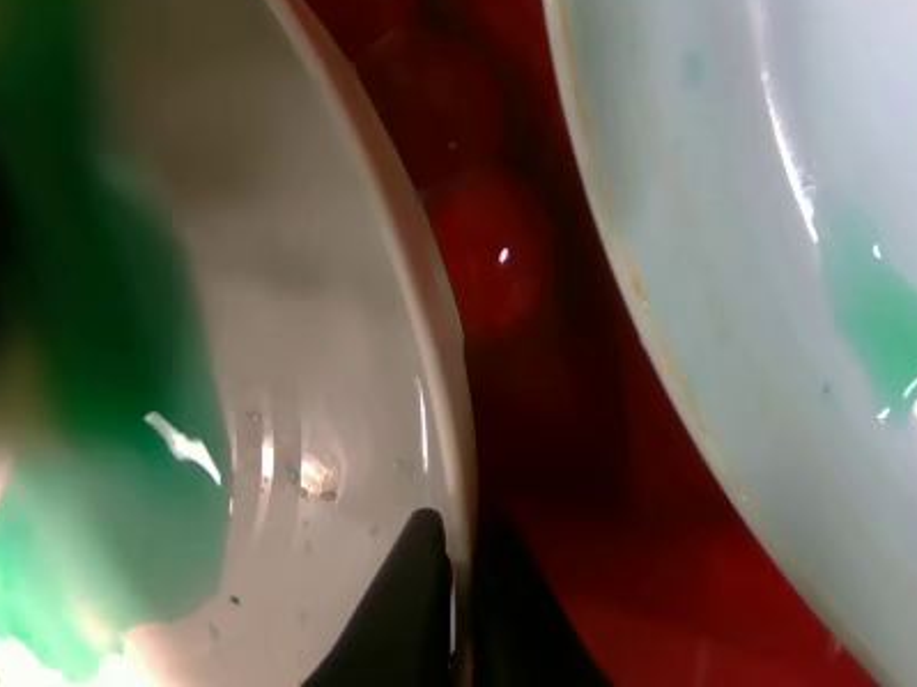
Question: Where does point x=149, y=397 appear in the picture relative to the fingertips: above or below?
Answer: above

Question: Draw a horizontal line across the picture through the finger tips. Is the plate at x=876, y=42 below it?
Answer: no

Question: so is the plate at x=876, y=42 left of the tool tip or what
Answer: no

